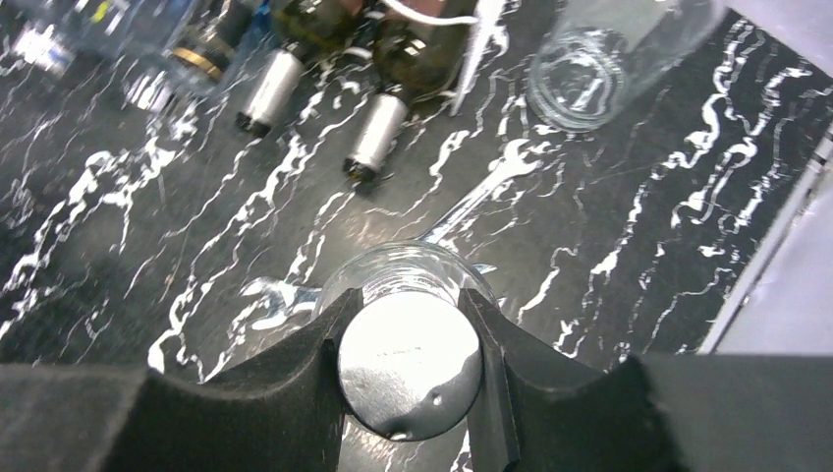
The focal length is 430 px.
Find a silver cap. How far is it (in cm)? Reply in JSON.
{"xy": [409, 349], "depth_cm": 10.0}
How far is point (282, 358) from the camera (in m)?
0.084
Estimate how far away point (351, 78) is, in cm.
39.5
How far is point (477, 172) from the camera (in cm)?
39.1
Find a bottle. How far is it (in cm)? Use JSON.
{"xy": [316, 24], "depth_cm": 33.3}
